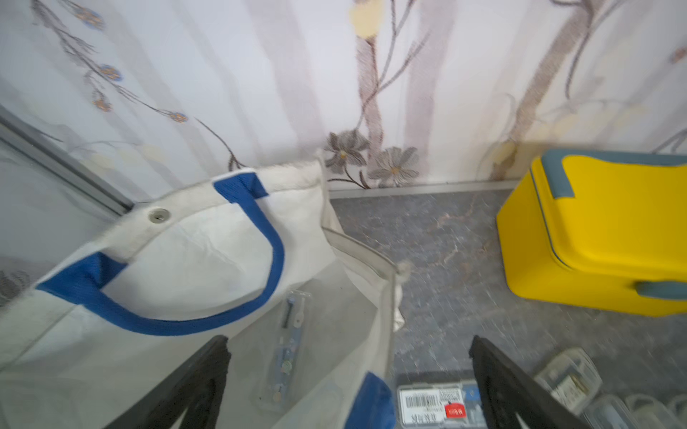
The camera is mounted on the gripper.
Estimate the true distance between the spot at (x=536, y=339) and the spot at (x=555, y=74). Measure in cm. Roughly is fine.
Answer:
35 centimetres
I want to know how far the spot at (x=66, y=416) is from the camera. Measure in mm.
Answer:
188 millimetres
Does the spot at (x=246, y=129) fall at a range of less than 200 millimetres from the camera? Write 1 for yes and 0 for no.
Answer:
0
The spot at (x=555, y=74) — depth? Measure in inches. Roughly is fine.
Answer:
13 inches
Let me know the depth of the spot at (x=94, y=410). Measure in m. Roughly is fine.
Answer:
0.21 metres
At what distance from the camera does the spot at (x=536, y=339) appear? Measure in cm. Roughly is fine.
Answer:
33 centimetres
